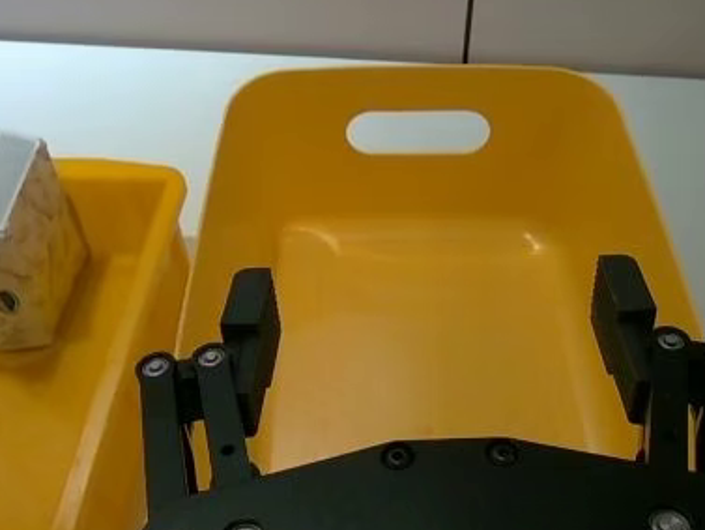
Operator: Which of the spot at (255, 368) and the tray at (423, 251) is at the front, depth-wise? Answer in a sentence.
Robot: Between the spot at (255, 368) and the tray at (423, 251), the one closer to the camera is the spot at (255, 368).
Operator: From the camera, how far is the spot at (350, 171)? Answer in a sentence.
Robot: In this image, the depth of the spot at (350, 171) is roughly 43.8cm.
Operator: Camera-to-spot at (406, 411) range? Answer in a sentence.
Robot: The spot at (406, 411) is at a depth of 39.2cm.
Operator: How far does the tray at (423, 251) sit from the spot at (406, 411)? Answer in a sentence.
Robot: The distance separating the spot at (406, 411) and the tray at (423, 251) is roughly 10.8cm.
Operator: What's the as-the-crow-flies distance from the spot at (88, 203) to the spot at (560, 49)? Answer in a sentence.
Robot: Measured in 3D, the distance from the spot at (88, 203) to the spot at (560, 49) is 37.0cm.
Operator: Depth of the spot at (88, 203) from the viewer? Answer in a sentence.
Robot: The spot at (88, 203) sits 41.7cm from the camera.
